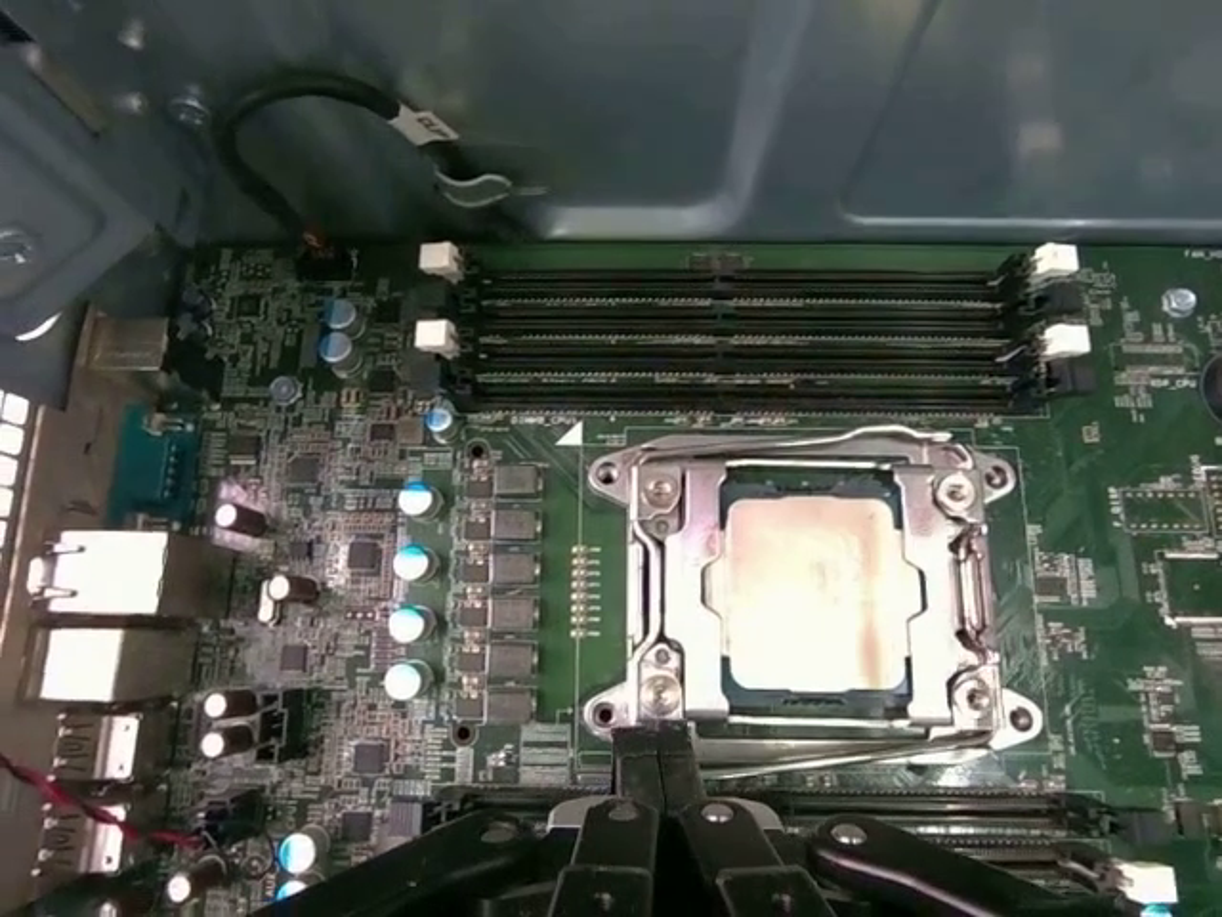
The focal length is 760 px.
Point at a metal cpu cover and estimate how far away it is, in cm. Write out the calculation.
Pixel: (791, 593)
Endpoints: (629, 592), (991, 592)
Span in pixels = 991 − 629 = 362 px
Physical span ≈ 8.3 cm
Depth = focal length × physical span ÷ span in pixels = 760 × 8.3 ÷ 362 = 17.4 cm
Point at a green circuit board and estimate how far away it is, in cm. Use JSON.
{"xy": [1104, 543], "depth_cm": 17.9}
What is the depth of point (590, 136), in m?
0.166
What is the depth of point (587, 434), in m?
0.187
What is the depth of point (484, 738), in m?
0.171
